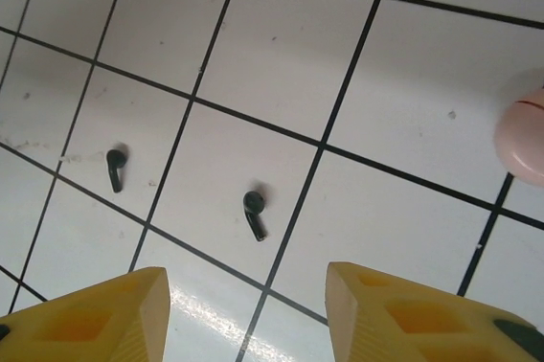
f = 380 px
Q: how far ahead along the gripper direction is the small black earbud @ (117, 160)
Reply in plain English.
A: The remaining forward travel before the fingers are even with the small black earbud @ (117, 160) is 18.4 cm.
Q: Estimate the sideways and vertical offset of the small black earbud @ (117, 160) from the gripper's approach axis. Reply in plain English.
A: In the tool frame, pointing the fingers straight at the small black earbud @ (117, 160) calls for a shift of 9.4 cm left and 6.6 cm down.
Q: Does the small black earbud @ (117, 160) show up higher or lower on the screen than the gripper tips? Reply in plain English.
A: The small black earbud @ (117, 160) is higher in the image.
